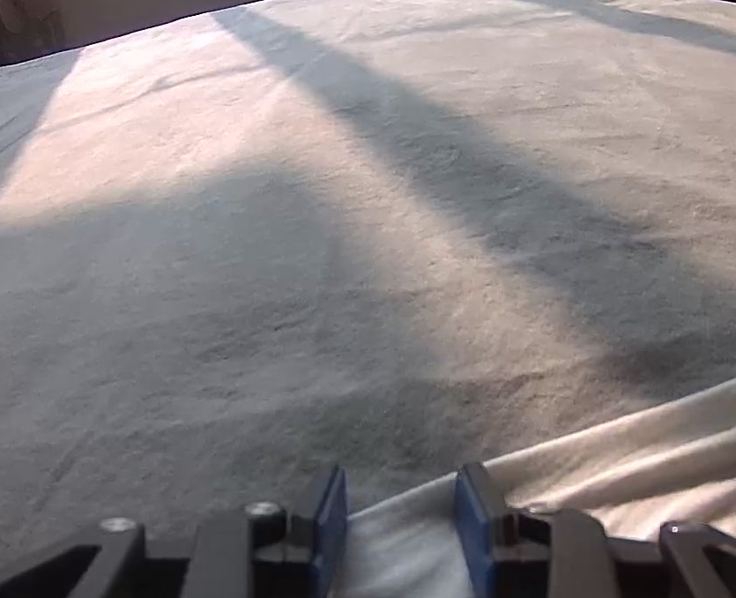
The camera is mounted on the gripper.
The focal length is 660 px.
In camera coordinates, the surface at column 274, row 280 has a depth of 0.265 meters.
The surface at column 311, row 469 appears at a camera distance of 0.176 meters.
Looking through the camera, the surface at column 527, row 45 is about 0.535 meters away.
